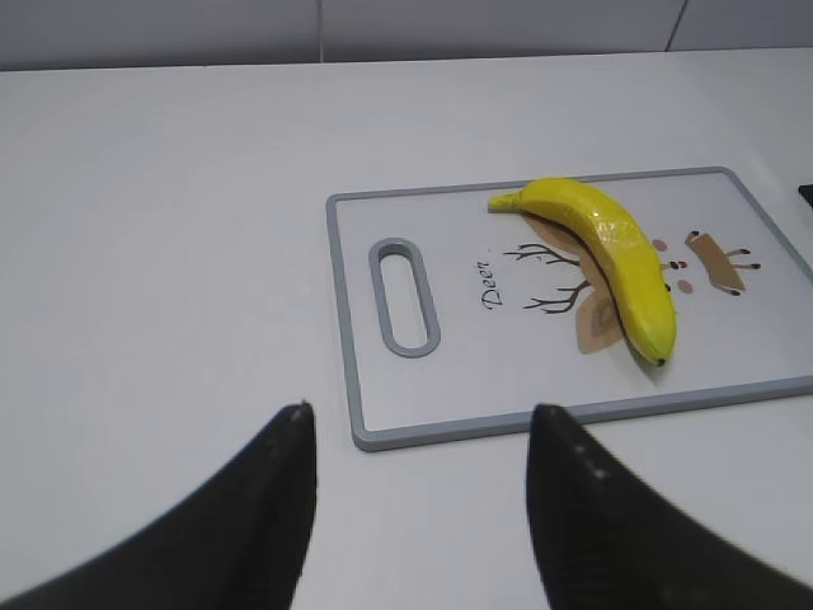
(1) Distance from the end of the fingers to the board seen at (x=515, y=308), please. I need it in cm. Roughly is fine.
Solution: 33 centimetres.
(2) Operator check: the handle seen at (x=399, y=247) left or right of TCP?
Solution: Left.
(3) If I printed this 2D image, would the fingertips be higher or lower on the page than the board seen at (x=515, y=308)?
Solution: In the 2D image, the fingertips appear lower than the board seen at (x=515, y=308).
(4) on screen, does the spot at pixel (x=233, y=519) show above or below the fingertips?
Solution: In the 2D image, the spot at pixel (x=233, y=519) is below the fingertips.
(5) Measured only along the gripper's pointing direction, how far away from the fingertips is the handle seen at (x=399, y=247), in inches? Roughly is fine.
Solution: 14 inches.
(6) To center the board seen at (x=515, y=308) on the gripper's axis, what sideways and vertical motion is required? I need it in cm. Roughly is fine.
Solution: You'd move 7 centimetres right and 10 centimetres down.
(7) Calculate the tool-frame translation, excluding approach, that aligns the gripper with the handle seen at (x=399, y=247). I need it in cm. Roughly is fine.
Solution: 1 centimetre to the left, 7 centimetres down.
